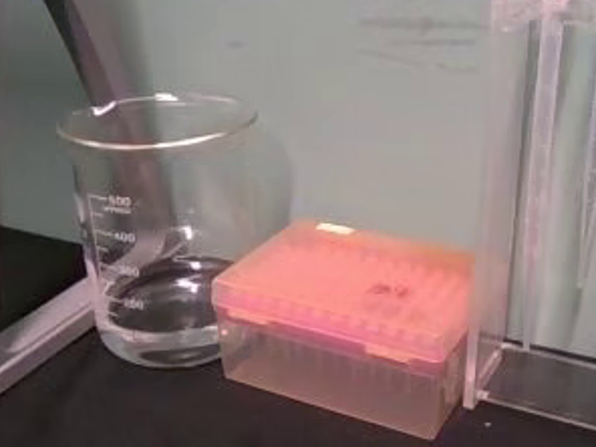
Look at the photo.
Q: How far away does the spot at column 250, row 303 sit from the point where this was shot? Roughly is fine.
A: 36 cm
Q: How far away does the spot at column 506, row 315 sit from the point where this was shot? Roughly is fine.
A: 39 cm
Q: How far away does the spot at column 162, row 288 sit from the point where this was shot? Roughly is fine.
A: 38 cm
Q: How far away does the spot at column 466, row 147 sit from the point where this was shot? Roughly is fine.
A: 39 cm
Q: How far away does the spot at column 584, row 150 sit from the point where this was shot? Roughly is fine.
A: 35 cm
